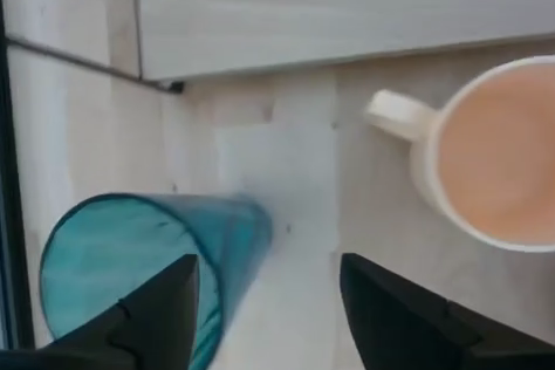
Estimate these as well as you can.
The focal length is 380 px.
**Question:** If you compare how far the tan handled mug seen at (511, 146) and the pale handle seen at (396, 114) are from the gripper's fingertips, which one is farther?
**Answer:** the tan handled mug

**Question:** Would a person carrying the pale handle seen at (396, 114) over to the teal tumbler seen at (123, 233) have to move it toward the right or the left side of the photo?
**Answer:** left

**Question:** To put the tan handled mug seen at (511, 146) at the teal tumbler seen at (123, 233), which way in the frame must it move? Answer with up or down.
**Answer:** down

